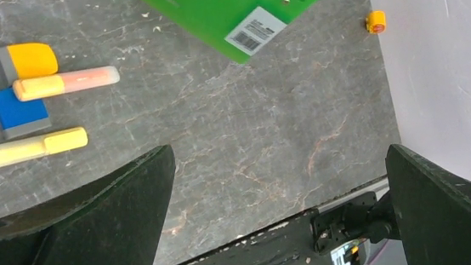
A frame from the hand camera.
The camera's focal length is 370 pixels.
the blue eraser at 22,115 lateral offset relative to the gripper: 278 mm left
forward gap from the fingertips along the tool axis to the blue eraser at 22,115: 162 mm
